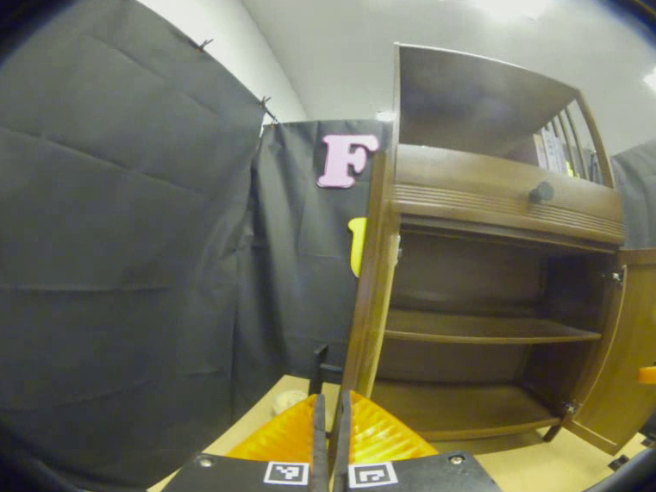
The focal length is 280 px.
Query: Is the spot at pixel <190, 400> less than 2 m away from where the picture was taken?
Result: Yes.
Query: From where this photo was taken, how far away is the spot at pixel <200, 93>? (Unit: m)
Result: Roughly 0.968 m.
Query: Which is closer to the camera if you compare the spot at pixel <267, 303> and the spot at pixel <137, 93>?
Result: The spot at pixel <137, 93>.
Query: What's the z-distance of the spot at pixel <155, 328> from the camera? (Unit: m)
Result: Roughly 0.795 m.
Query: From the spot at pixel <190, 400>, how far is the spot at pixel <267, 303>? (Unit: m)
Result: Roughly 0.629 m.
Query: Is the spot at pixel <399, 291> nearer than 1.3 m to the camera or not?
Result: Yes.
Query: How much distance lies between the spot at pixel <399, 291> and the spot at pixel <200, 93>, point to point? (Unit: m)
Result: Roughly 1.245 m.
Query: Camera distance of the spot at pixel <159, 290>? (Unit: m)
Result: Roughly 0.835 m.
